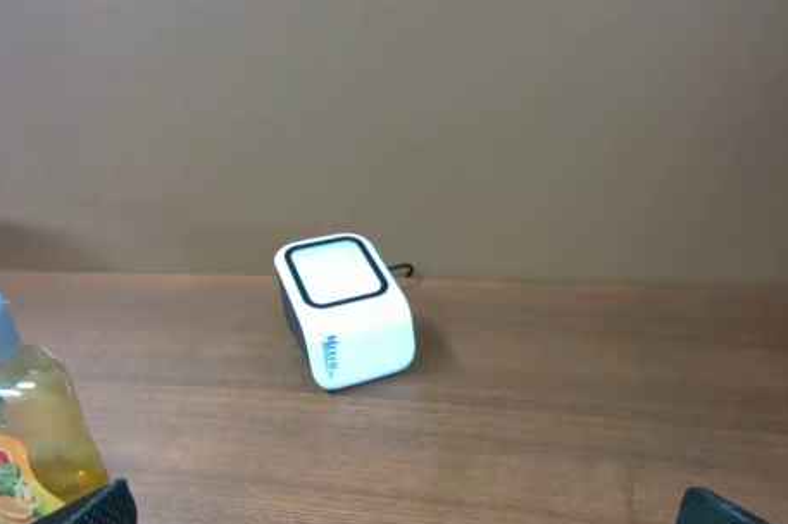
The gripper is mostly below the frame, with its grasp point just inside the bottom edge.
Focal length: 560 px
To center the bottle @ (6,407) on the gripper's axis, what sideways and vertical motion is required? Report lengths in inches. 6.9 in to the left / 2.7 in down
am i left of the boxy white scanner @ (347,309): No
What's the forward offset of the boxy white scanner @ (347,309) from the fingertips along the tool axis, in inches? 13.0 in
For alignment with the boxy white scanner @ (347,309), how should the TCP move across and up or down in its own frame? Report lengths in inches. 1.9 in to the left / 4.4 in down
